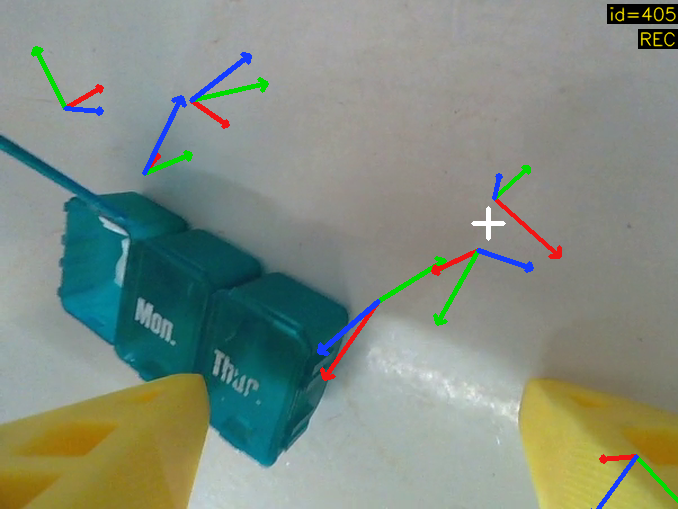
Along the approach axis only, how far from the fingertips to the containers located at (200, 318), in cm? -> 1.6 centimeters
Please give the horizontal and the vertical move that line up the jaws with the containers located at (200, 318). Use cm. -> left: 3.9 centimeters, up: 0.8 centimeters
